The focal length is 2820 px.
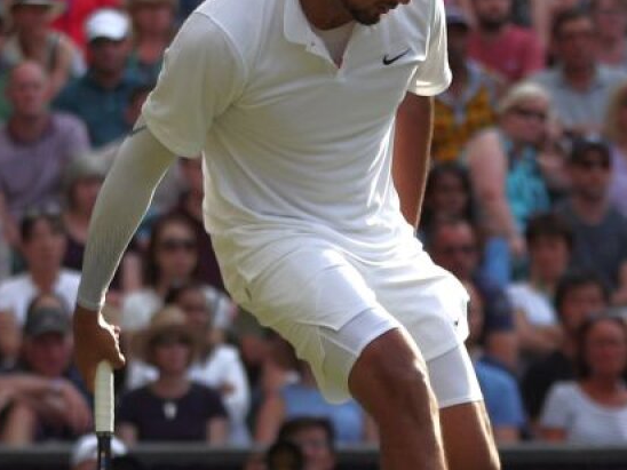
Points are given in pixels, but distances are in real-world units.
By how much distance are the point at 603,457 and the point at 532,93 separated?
2.67 m

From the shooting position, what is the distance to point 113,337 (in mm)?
6281

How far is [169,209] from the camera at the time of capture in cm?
1384

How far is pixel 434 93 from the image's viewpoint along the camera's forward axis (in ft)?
21.8

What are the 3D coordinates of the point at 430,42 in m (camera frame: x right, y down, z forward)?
(0.27, -0.44, 6.40)

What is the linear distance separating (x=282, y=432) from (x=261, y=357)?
1.39 metres

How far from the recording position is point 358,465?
1205 cm

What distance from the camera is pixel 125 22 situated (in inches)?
586

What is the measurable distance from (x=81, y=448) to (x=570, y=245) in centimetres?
305

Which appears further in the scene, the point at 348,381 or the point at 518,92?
the point at 518,92

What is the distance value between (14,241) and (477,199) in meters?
2.33

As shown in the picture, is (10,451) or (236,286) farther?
(10,451)

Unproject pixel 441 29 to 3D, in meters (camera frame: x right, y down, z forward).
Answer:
(0.29, -0.47, 6.44)

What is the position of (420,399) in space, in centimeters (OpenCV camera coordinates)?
(23, 35, 595)

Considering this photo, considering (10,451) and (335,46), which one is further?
(10,451)

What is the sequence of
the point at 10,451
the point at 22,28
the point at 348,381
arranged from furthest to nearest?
the point at 22,28 → the point at 10,451 → the point at 348,381

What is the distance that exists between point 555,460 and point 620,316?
735 mm

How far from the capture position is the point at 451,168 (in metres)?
13.3

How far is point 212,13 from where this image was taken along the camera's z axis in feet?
20.0

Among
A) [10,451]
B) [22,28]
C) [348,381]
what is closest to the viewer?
[348,381]

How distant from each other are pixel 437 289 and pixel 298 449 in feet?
17.0

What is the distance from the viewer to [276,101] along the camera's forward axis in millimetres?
6193

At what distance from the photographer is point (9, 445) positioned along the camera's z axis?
1235 cm
